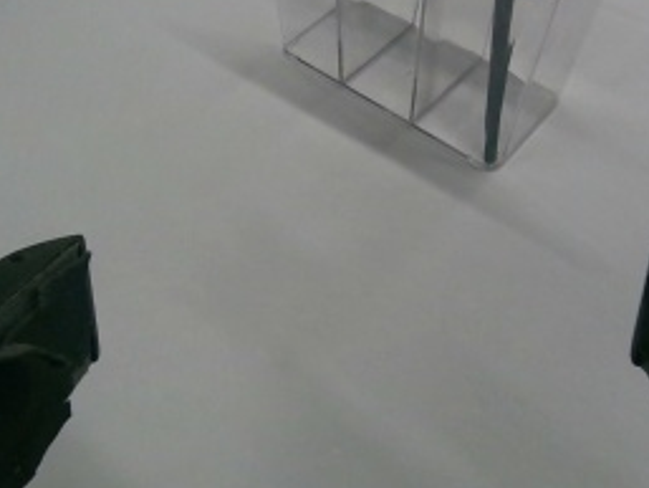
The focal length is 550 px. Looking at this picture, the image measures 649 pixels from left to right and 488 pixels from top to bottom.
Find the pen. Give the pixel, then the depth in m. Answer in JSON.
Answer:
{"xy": [501, 41], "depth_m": 0.180}

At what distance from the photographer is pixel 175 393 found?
19.1 centimetres

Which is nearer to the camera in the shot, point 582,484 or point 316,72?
point 582,484

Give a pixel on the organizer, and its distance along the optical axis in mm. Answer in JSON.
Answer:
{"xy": [433, 34], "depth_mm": 198}

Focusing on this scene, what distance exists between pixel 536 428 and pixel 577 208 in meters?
0.091

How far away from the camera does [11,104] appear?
0.889 ft

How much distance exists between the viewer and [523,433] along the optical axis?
0.584ft

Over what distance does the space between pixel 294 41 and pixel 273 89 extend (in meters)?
0.025

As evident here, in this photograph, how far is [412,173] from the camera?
9.22 inches

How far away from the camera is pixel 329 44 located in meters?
0.244

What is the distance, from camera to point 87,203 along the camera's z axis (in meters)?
0.236

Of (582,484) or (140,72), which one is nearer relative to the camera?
(582,484)

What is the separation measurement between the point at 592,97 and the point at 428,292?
0.419ft

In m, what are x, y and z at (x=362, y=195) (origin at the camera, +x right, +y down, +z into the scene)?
(0.016, -0.020, 0.229)

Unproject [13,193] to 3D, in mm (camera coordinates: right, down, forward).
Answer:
(-140, -23, 241)

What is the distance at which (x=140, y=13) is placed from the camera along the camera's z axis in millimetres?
302

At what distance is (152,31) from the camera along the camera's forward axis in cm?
29.3

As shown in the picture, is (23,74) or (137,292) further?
(23,74)
